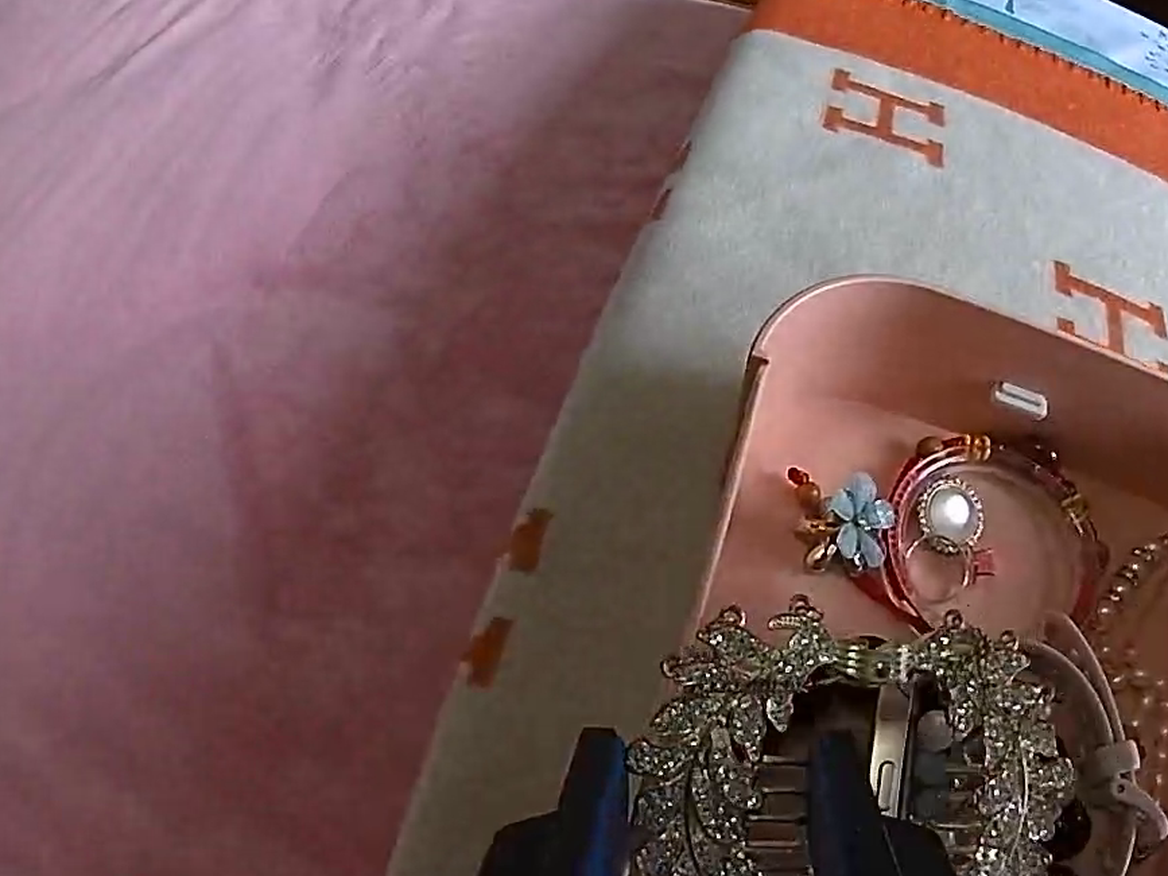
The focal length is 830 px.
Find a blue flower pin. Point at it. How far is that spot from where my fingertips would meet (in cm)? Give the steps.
Where the fingertips would meet: pixel (701, 765), depth ≈ 13.1 cm
Blue flower pin: pixel (854, 508), depth ≈ 18.2 cm
Ahead = object depth − fingertip depth = 18.2 − 13.1 = 5.1 cm
Right of the fingertips ≈ 3.4 cm
Down from the fingertips ≈ -4.4 cm
Straight-line distance = √(ahead² + right² + down²) = √(5.1² + 3.4² + (-4.4)²) = 7.5 cm
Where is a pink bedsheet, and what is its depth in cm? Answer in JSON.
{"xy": [105, 351], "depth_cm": 33.9}
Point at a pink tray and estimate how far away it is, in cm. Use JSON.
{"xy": [861, 368], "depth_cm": 19.2}
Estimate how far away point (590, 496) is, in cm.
19.6
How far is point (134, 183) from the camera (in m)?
0.39
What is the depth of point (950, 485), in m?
0.20
